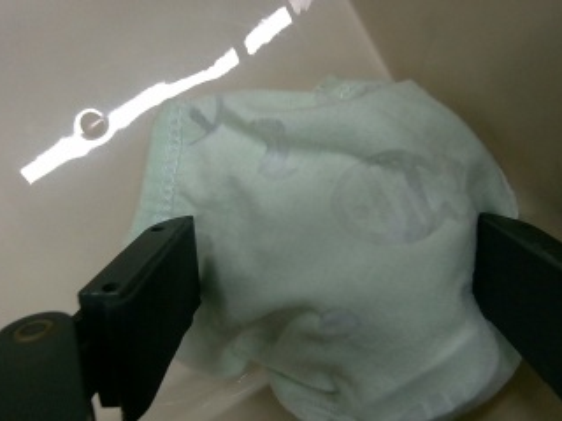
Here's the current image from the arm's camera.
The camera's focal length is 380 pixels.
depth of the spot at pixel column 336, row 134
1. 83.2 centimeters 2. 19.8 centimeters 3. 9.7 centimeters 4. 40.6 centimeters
3
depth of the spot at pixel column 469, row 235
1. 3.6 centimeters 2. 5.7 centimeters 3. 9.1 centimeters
3
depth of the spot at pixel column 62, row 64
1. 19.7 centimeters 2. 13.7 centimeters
2
